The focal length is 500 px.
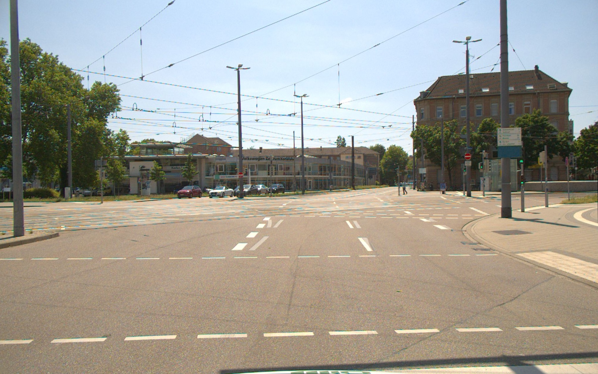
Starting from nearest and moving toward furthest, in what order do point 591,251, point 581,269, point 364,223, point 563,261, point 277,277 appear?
1. point 277,277
2. point 581,269
3. point 563,261
4. point 591,251
5. point 364,223

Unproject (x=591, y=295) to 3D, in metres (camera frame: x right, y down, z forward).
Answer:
(4.10, 1.52, 7.17)

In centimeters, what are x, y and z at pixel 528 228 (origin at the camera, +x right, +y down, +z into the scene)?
(749, 142, 1676)

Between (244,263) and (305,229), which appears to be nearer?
(244,263)

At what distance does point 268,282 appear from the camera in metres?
8.06

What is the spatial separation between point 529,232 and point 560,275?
741 cm

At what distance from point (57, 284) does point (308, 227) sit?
1117 cm

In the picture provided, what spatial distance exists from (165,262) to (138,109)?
60.5ft

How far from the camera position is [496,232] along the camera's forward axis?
16.2 metres

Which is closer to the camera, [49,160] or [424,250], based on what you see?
[424,250]

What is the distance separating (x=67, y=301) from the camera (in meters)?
6.69

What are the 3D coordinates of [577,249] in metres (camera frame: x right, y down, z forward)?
(6.39, 1.45, 11.75)

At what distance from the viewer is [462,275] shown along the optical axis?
28.9 ft

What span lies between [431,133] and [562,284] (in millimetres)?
74246

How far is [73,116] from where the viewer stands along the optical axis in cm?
6680

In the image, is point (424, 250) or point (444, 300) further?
point (424, 250)

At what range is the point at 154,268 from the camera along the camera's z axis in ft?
31.2

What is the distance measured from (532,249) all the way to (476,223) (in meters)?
7.40

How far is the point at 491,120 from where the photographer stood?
7838cm

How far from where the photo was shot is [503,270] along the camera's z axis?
9.40m

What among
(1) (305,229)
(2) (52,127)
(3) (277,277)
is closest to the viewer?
(3) (277,277)

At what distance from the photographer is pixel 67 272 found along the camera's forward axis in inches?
352

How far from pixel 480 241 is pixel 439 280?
665 centimetres
